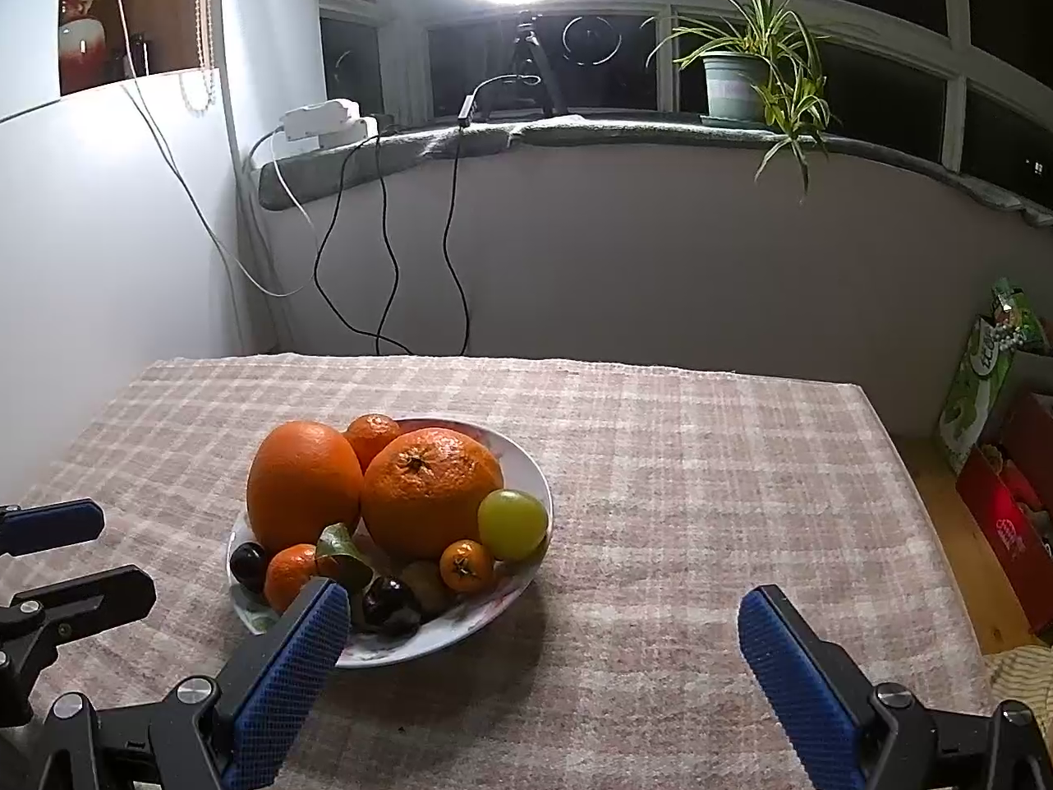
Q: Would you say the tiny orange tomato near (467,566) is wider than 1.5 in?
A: no
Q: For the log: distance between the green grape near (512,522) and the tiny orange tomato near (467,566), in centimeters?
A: ~3 cm
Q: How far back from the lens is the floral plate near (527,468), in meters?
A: ~0.28 m
